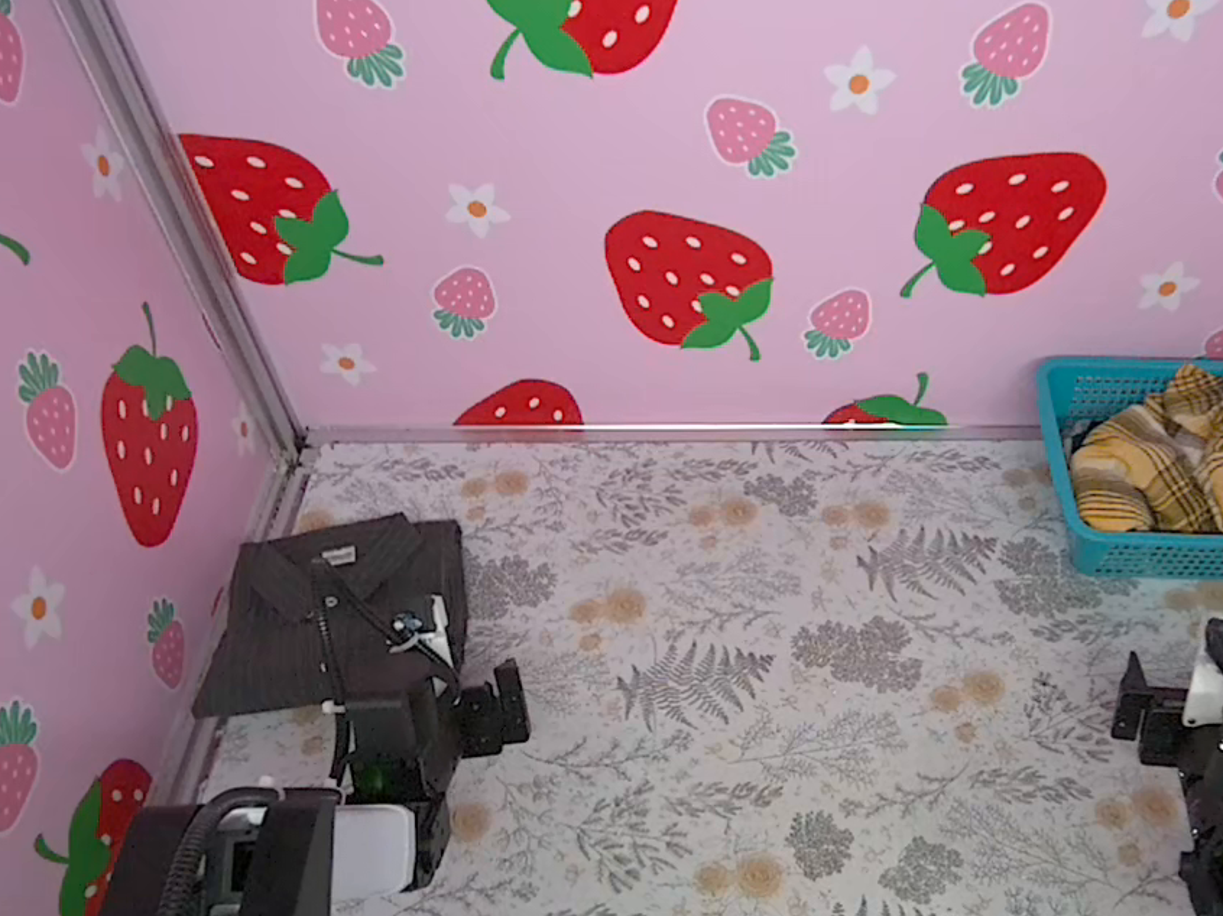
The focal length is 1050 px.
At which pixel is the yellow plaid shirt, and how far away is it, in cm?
(1174, 463), 105.6 cm
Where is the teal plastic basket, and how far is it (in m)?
(1110, 555), 1.055 m
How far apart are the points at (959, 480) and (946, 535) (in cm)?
8.5
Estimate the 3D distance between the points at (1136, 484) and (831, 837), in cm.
46.4
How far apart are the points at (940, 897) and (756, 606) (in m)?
0.34
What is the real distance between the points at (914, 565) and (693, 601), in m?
0.24
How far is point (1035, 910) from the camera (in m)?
0.89
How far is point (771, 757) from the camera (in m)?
0.97
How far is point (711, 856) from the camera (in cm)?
91.7
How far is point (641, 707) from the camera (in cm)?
101.0
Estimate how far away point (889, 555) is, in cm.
112.7
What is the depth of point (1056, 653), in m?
1.05
